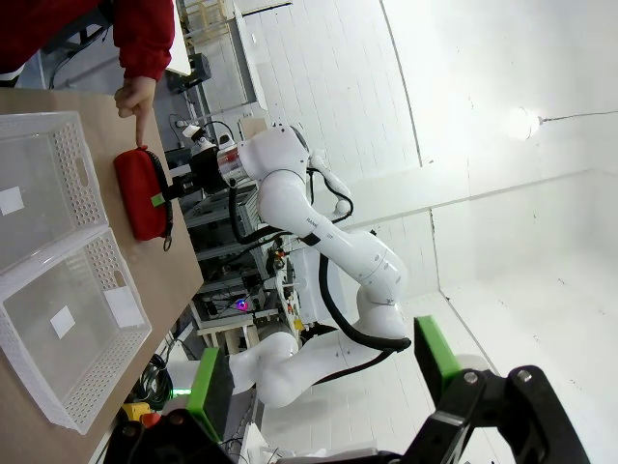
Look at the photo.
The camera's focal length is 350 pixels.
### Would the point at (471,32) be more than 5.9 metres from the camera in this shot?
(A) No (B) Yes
A

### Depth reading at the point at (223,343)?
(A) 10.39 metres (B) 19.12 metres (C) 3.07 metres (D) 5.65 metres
C

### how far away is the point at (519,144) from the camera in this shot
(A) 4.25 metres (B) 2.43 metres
A

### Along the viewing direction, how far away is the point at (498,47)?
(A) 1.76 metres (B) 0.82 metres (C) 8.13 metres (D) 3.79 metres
D

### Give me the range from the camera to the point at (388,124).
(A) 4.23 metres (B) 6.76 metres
A

